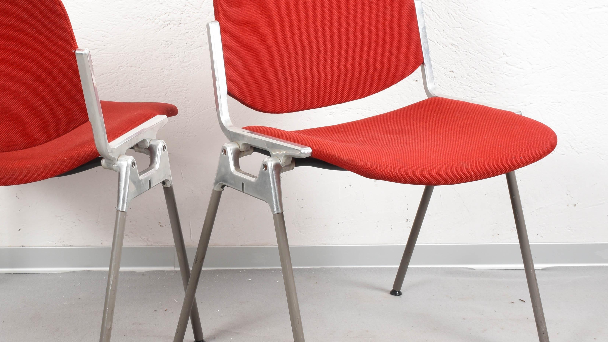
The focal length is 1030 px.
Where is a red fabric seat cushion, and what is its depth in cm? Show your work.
Pixel: (429, 142)
Edge pixels: (245, 128), (556, 140)
Size in the image = √((556 − 245)² + (140 − 128)²) = 311 px
Physical size ≈ 50.3 cm
Depth = focal length × physical size ÷ size in the image = 1030 × 50.3 ÷ 311 = 166.6 cm
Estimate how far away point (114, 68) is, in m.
2.177
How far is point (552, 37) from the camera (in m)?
2.126
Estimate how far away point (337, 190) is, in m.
2.225
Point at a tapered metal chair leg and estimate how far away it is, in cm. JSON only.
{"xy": [106, 326], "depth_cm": 160.5}
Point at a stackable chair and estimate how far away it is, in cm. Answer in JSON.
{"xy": [327, 62], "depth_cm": 190.6}
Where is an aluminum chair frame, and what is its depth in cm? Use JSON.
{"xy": [271, 196], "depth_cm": 160.9}
